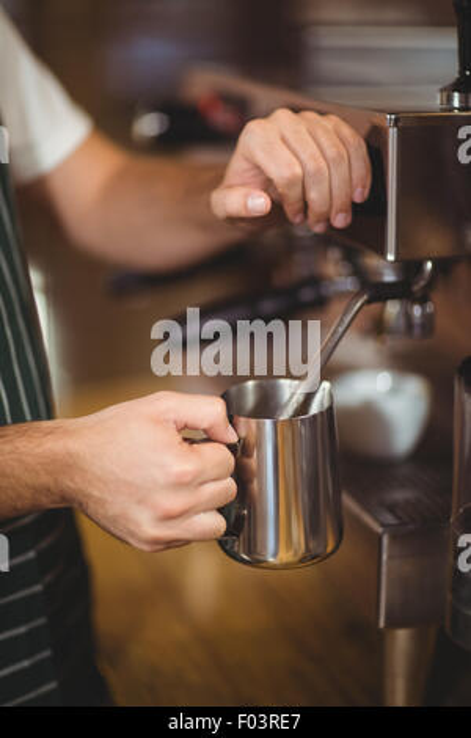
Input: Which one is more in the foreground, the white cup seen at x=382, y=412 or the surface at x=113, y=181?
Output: The white cup seen at x=382, y=412.
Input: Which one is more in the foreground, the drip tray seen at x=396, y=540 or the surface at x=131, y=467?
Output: The surface at x=131, y=467.
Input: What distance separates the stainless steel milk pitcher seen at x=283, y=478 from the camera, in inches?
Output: 32.2 inches.
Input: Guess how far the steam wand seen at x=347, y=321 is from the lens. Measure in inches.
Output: 33.1 inches.
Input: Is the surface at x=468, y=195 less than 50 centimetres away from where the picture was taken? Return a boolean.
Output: False
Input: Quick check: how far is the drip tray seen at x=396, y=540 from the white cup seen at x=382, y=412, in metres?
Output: 0.138 metres.
